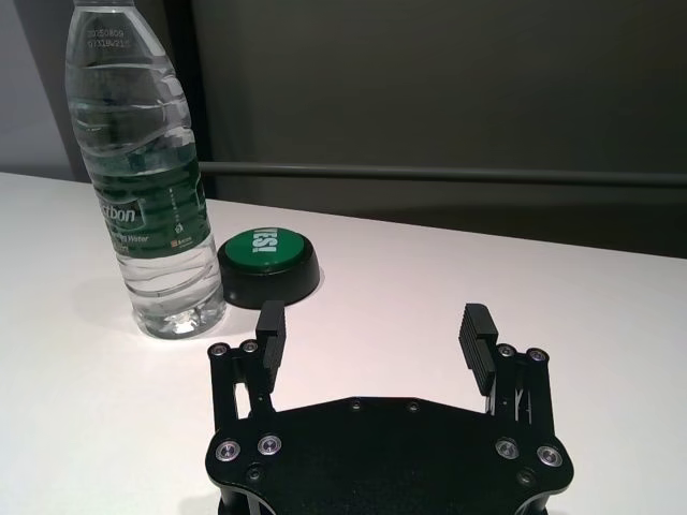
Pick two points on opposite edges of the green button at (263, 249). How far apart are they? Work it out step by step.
Real span: about 6.3 cm
Opposite edges: (225, 249), (303, 249)
Apparent span = 303 - 225 = 78 px
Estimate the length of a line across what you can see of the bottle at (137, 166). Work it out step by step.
Real span: about 5.9 cm
Opposite edges: (91, 178), (194, 152)
Apparent span = sqrt((194 - 91)^2 + (178 - 152)^2) = 106 px
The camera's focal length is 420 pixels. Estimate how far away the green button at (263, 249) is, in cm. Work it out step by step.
Distance = focal length * real span / apparent span = 420 * 6.3 / 78 = 33.9 cm
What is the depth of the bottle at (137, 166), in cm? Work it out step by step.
Distance = focal length * real span / apparent span = 420 * 5.9 / 106 = 23.4 cm
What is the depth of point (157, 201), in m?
0.249
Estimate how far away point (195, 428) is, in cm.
23.8
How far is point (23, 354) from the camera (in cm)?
29.1
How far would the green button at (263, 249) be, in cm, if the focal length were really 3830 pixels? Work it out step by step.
Distance = focal length * real span / apparent span = 3830 * 6.3 / 78 = 309.3 cm
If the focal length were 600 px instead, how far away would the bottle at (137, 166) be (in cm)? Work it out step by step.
Distance = focal length * real span / apparent span = 600 * 5.9 / 106 = 33.4 cm
